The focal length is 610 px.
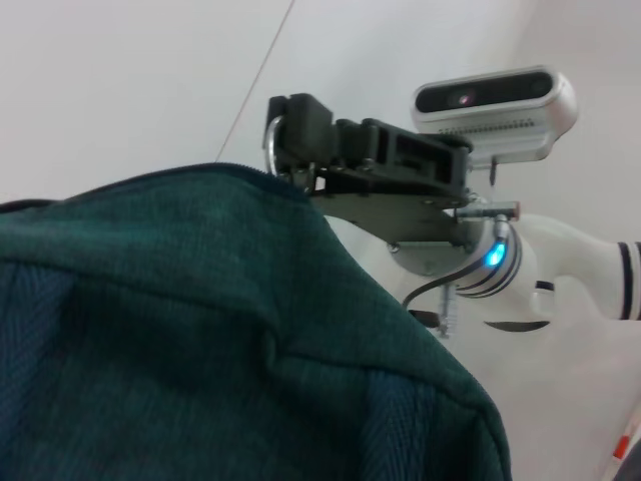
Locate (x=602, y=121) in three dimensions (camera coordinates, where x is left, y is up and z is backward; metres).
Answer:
(-0.785, 0.331, -1.678)

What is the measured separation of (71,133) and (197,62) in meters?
0.151

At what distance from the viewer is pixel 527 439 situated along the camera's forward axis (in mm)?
1447

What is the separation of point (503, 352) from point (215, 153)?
1057 mm

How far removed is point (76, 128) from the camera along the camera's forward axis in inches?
19.97

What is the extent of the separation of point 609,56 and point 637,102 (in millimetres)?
150

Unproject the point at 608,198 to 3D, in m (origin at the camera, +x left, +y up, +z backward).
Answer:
(-0.781, 0.118, -1.635)

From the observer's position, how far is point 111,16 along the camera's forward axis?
0.488 meters

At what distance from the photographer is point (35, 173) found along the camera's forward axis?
49.3cm

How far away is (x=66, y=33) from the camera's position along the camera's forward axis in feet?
1.509

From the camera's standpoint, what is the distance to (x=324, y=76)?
0.816 meters

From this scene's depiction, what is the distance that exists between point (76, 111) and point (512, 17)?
4.174 feet

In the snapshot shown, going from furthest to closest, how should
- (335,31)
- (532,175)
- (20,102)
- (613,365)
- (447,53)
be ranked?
1. (532,175)
2. (613,365)
3. (447,53)
4. (335,31)
5. (20,102)

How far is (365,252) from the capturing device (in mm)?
1276

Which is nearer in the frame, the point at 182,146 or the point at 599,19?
the point at 182,146

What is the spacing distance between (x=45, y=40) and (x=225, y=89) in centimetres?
22.6

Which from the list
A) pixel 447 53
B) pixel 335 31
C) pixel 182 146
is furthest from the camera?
pixel 447 53

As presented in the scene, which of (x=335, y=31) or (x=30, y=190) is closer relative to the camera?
(x=30, y=190)

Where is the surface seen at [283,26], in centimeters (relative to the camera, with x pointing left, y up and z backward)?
(3.4, 24.5, -69.3)

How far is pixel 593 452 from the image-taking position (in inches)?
55.42

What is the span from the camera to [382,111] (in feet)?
3.419

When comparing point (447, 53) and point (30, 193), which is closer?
point (30, 193)

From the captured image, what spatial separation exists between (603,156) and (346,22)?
1.128 metres
